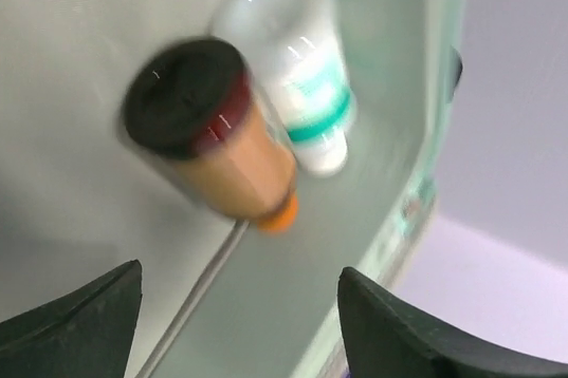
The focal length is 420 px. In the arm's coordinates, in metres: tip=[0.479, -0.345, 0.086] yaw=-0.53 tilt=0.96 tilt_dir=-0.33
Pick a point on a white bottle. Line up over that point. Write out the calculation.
White bottle: pixel (279, 20)
Going straight down, the gripper lands at: (121, 206)
Gap right in the picture ≈ 0.054 m
Gap up in the picture ≈ 0.070 m
Picture right, in the arm's axes = (cos(yaw), sin(yaw)) = (cos(-0.53), sin(-0.53)) = (0.863, -0.506)
Picture up, in the arm's axes = (-sin(yaw), cos(yaw)) = (0.506, 0.863)
Move = gap right * picture right + gap up * picture up = 0.054 * (0.863, -0.506) + 0.070 * (0.506, 0.863) = (0.082, 0.033) m
Goal = tip + move = (0.479, -0.345) + (0.082, 0.033) = (0.561, -0.312) m
Distance to move = sqrt(0.082^2 + 0.033^2) = 0.088 m
Lined up already (within 0.02 m)? 0.088 >= 0.02, so no
